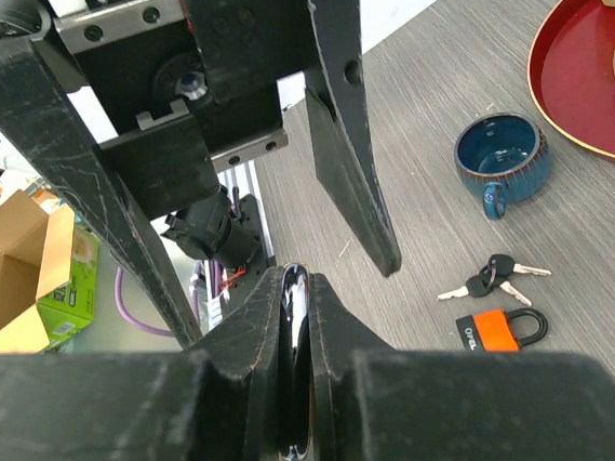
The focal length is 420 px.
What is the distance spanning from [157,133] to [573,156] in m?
0.41

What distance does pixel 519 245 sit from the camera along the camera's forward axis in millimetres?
413

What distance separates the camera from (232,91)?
170 millimetres

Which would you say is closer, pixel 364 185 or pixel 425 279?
pixel 364 185

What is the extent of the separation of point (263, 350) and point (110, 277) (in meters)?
0.82

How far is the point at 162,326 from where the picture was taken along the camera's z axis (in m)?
0.66

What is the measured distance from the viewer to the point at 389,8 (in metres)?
0.70

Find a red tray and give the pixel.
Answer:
(588, 77)

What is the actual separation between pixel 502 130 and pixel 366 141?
1.072 ft

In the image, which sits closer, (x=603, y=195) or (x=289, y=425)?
(x=289, y=425)

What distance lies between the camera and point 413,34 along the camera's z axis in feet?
2.08

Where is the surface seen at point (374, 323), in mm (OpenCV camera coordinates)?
(73, 101, 464)

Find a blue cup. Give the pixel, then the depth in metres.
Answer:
[499,158], 0.450 metres

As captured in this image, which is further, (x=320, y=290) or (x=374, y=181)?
(x=374, y=181)

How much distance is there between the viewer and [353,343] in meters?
0.08

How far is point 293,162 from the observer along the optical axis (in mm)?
659

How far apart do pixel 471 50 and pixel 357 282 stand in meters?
0.34

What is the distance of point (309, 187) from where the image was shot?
61.4 cm

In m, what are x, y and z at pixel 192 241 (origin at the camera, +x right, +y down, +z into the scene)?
(-0.138, 0.014, 0.509)
